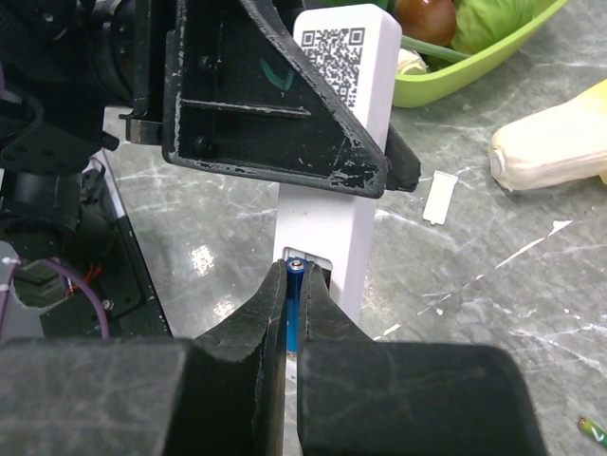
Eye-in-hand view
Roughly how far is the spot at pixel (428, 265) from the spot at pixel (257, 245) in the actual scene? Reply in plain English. My estimate is 18.8 centimeters.
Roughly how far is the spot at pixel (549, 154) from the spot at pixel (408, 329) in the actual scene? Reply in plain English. My estimate is 21.4 centimeters.
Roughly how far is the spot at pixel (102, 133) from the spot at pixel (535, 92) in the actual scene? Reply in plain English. My estimate is 48.1 centimeters.
